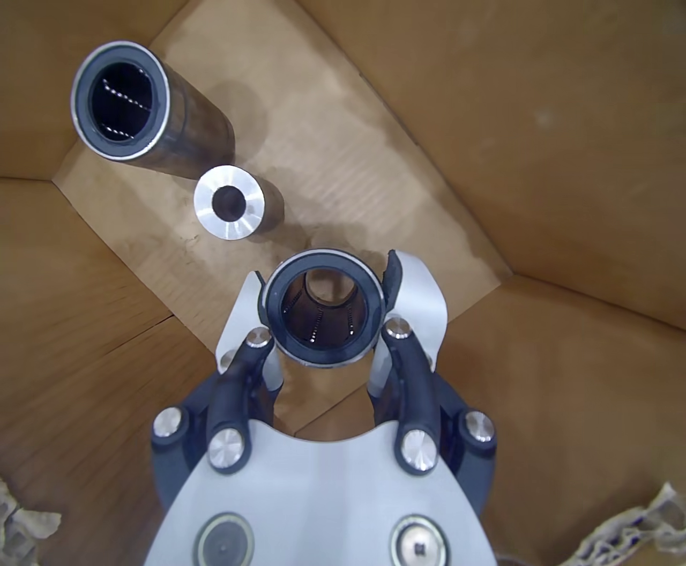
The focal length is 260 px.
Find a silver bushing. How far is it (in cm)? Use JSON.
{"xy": [229, 202], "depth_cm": 13.6}
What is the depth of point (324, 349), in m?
0.101
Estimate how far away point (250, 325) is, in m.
0.092
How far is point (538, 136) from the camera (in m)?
0.081
